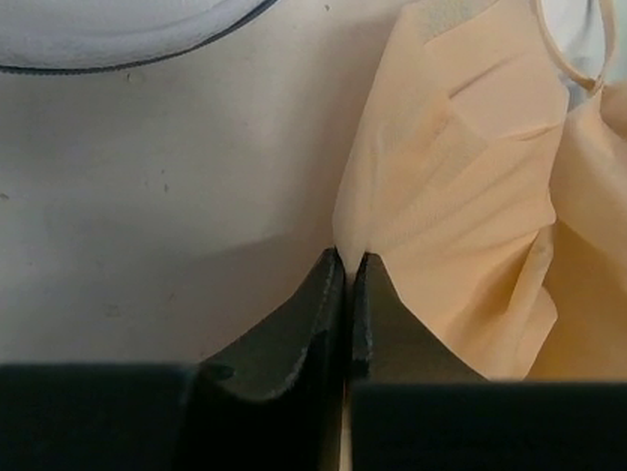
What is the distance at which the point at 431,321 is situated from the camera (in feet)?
0.595

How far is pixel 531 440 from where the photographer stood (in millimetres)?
31

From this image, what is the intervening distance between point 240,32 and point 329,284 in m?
0.071

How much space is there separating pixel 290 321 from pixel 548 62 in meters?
0.131

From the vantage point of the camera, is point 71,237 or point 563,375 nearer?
point 71,237

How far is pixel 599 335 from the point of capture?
20.2 centimetres

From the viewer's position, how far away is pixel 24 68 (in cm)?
9.3

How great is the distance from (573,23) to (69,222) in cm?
21.6

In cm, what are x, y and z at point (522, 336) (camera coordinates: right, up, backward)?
(7.4, -3.6, -20.3)

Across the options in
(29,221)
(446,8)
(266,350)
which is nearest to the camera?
(266,350)

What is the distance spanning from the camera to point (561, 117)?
0.181 m

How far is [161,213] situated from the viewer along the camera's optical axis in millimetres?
147

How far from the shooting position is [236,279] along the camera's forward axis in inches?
6.49

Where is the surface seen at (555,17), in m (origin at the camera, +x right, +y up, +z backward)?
(0.101, 0.091, -0.229)

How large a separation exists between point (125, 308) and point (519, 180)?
0.120 m

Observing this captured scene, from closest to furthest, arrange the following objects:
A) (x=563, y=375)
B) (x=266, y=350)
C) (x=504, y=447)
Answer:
(x=504, y=447) < (x=266, y=350) < (x=563, y=375)

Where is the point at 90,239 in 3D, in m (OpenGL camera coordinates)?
(-0.050, -0.001, -0.138)

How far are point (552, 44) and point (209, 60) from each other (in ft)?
0.509

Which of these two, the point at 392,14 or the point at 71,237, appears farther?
the point at 392,14

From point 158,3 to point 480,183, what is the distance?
10.1 cm

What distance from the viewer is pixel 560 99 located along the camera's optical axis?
0.180m

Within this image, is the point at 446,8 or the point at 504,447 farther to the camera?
the point at 446,8

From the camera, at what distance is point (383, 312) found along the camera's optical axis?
0.334 feet
